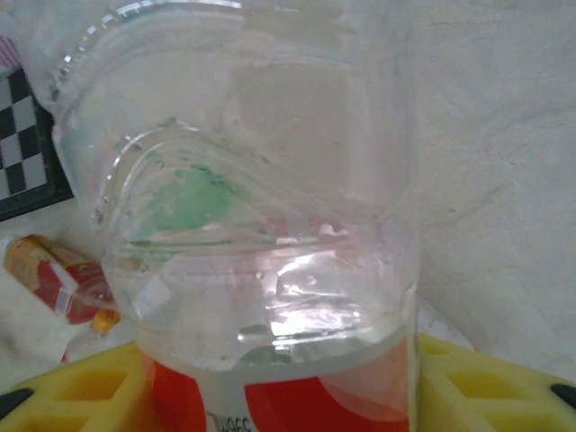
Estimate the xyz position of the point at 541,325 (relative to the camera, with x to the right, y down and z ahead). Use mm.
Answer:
(216, 91, 294)

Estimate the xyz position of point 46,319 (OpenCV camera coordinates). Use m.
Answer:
(-0.363, 0.156, 0.535)

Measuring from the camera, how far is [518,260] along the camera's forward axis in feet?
0.980

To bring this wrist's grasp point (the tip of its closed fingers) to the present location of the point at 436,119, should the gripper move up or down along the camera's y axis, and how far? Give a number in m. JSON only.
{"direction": "up", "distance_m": 0.124}

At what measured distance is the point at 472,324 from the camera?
31.4 cm

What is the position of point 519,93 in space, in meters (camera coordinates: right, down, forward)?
(0.198, -0.104, 0.293)

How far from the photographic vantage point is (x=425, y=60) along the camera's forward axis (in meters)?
0.320

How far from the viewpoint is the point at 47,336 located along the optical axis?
1.761 ft

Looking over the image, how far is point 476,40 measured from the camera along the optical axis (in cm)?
30.4

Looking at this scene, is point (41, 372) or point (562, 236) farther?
point (41, 372)

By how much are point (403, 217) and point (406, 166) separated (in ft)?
0.158

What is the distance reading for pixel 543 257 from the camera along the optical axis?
0.292 meters

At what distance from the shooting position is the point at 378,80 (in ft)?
1.090

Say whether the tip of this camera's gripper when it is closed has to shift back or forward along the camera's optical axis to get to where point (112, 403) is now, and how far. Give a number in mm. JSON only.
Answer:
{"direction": "back", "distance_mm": 33}

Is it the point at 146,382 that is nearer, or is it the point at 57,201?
the point at 146,382

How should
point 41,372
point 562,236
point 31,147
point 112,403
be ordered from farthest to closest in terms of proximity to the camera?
point 41,372
point 31,147
point 562,236
point 112,403

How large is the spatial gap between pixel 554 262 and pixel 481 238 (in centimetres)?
5.7

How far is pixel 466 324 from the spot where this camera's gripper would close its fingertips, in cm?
28.3

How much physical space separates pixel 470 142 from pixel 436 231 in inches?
3.29

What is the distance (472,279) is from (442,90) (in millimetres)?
171

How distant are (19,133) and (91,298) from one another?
0.249 m

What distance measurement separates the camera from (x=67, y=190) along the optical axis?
473mm

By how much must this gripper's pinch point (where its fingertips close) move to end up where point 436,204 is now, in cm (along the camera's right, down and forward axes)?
(13.8, -4.6, 22.9)

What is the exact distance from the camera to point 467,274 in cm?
31.4

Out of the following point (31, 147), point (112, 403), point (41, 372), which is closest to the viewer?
point (112, 403)

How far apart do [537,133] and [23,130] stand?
594mm

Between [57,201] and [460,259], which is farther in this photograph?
[57,201]
